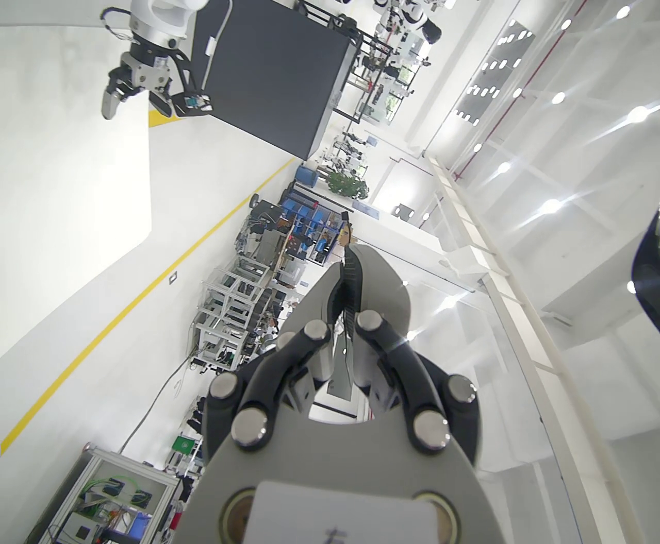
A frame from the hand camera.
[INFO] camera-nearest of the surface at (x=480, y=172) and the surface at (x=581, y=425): The surface at (x=581, y=425).
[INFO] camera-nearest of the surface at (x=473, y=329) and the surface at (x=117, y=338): The surface at (x=117, y=338).
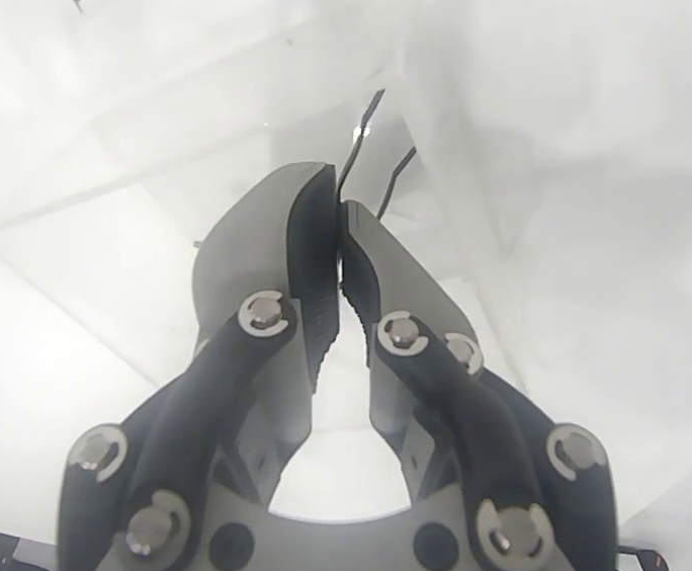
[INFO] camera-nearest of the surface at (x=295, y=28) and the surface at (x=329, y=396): The surface at (x=295, y=28).
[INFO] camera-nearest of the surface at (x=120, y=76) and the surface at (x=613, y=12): The surface at (x=613, y=12).
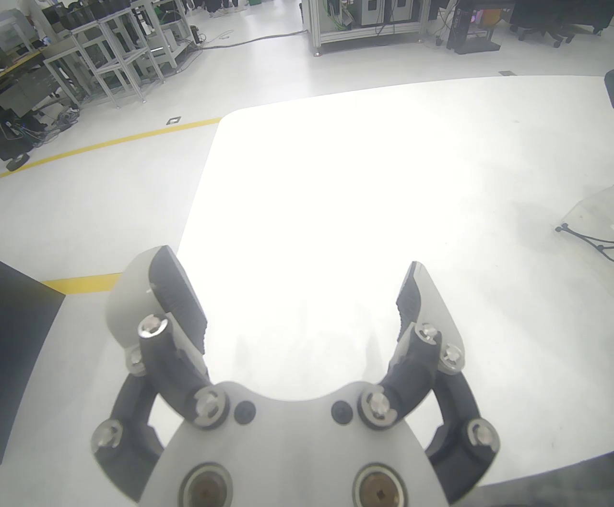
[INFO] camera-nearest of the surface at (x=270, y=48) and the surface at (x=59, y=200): The surface at (x=59, y=200).
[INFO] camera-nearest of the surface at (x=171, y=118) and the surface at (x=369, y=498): The surface at (x=369, y=498).
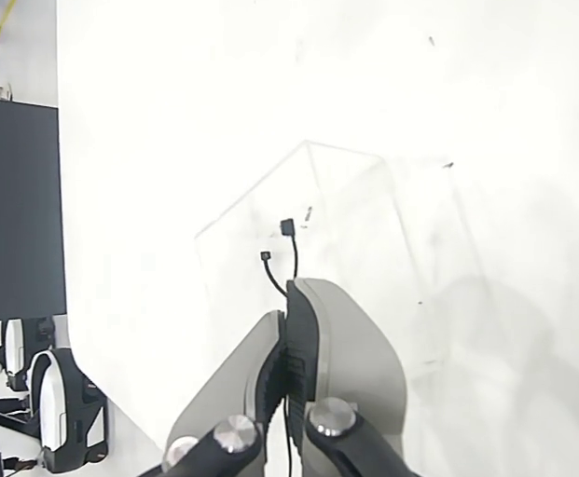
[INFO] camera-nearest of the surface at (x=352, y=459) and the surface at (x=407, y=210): The surface at (x=352, y=459).
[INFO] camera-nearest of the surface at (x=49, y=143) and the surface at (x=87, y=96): The surface at (x=87, y=96).
